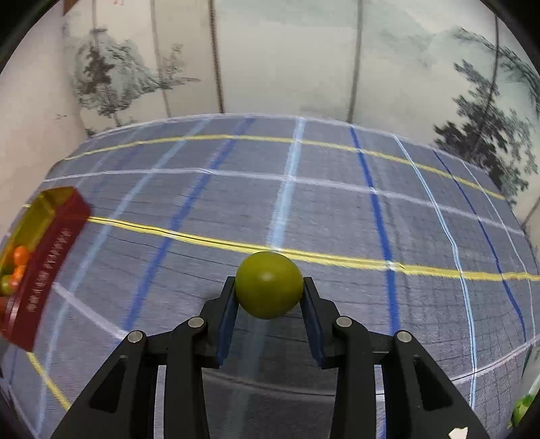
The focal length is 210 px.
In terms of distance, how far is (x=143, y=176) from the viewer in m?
0.266

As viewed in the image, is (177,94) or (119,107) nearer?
(177,94)

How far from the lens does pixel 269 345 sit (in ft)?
0.412

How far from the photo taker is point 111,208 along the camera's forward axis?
223 mm

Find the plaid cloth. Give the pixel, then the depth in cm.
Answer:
(338, 209), 20.6 cm

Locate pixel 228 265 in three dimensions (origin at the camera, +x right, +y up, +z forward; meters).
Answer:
(-0.033, -0.030, 0.167)

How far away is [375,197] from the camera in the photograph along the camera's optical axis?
0.722ft

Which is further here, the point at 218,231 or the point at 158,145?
the point at 158,145

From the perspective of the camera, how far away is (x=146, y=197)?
232 millimetres

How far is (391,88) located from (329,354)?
0.763 m

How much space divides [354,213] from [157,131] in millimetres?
450

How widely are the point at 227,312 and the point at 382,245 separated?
15.6cm

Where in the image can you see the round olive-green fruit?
[269,289]

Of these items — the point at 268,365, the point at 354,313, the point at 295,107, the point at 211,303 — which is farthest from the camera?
the point at 295,107

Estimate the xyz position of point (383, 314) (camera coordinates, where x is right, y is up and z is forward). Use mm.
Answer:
(89, -66, 132)

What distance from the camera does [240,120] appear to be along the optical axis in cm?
38.8

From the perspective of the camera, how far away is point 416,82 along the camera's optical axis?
0.408m

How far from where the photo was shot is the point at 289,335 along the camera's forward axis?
0.426ft

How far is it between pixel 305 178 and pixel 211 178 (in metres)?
0.117

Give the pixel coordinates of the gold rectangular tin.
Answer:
[44, 250]
